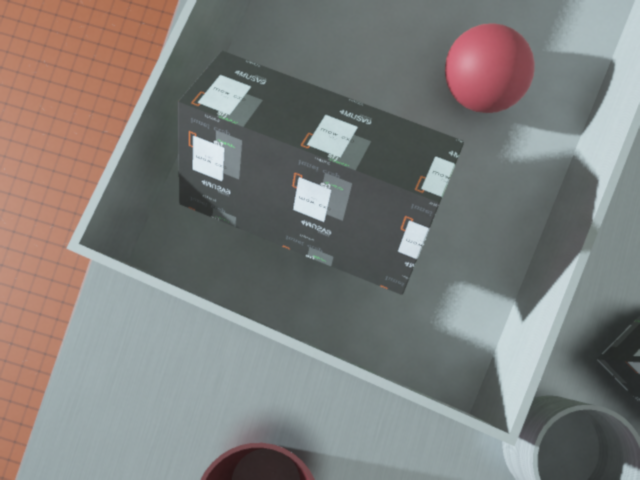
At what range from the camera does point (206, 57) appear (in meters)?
0.550

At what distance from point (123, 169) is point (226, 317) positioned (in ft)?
0.396

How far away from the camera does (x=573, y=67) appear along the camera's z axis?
1.952ft

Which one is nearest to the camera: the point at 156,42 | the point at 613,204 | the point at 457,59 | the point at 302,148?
the point at 302,148

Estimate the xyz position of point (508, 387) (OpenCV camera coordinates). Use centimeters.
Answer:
(12.5, 9.8, 48.6)

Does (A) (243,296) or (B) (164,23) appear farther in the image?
(B) (164,23)

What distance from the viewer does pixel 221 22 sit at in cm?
54.9

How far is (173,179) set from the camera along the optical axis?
0.582 m

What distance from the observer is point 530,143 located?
23.08 inches

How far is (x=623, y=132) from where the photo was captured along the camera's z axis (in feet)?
1.561

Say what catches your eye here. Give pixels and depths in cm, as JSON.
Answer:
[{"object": "box", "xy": [311, 169], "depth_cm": 43.1}]

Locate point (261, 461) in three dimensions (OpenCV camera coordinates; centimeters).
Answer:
(-4.4, 16.7, 55.2)

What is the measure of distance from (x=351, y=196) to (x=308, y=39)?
0.706ft

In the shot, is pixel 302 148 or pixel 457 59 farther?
pixel 457 59

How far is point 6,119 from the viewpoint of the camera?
1220 mm

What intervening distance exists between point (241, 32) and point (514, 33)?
0.216 metres

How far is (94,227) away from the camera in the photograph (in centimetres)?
47.2

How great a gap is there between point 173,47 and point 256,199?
113 mm
